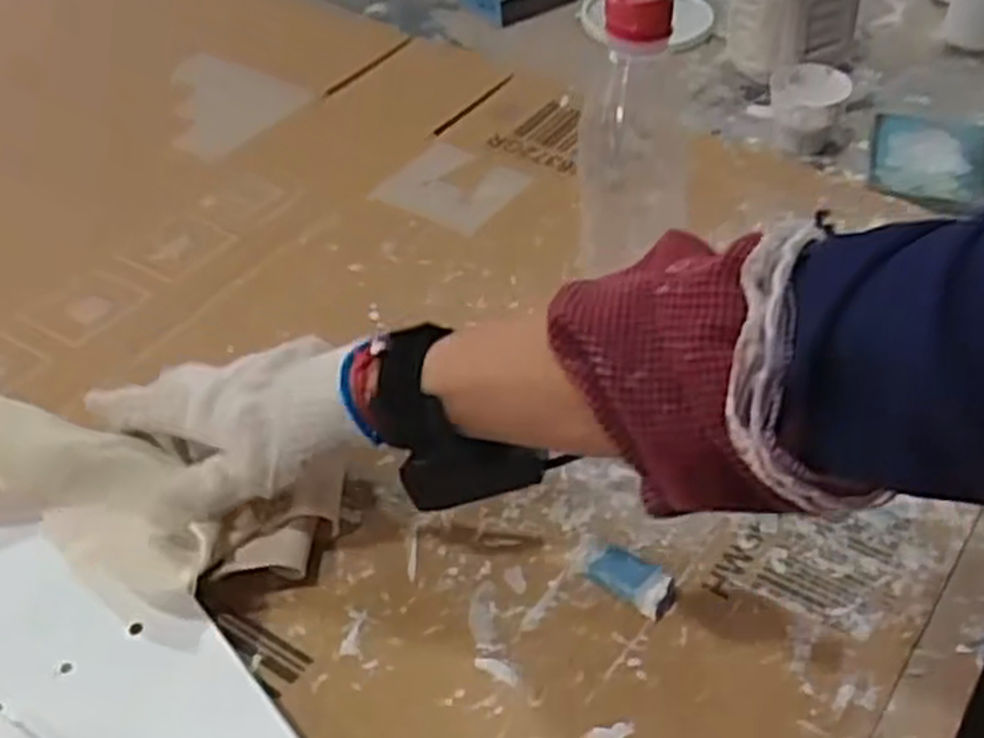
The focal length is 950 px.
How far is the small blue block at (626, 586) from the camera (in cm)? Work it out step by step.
Edge pixels: (592, 552), (672, 605)
Real size ≈ 5.0 cm
Size in the image = √((672 − 592)² + (605 − 552)²) = 96 px
Depth = focal length × real size ÷ size in the image = 950 × 5.0 ÷ 96 = 49.5 cm
